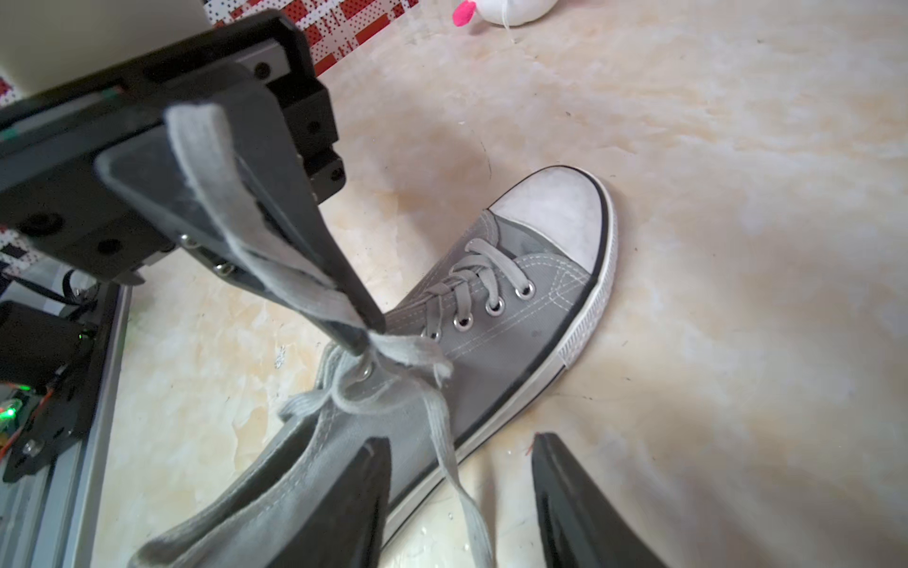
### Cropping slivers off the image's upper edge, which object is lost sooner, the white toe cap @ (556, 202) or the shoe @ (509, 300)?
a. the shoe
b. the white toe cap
b

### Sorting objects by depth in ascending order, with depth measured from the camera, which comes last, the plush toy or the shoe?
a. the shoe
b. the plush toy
b

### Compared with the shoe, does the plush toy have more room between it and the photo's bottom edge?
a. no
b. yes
b

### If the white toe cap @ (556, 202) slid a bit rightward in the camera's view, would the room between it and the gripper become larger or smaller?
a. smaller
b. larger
b

